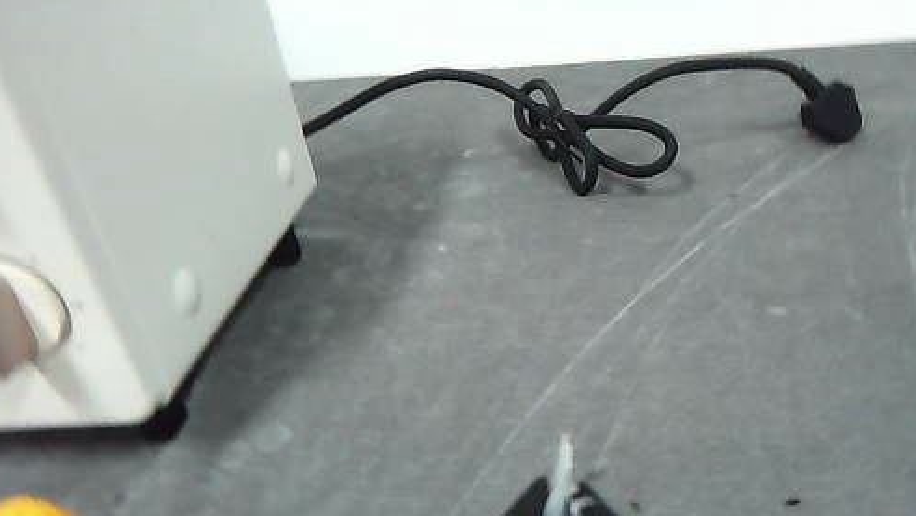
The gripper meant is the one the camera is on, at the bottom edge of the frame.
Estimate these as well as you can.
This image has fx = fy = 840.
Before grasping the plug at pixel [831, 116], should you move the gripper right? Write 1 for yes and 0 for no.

1

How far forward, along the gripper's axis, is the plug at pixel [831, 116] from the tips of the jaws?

Roughly 15.9 inches

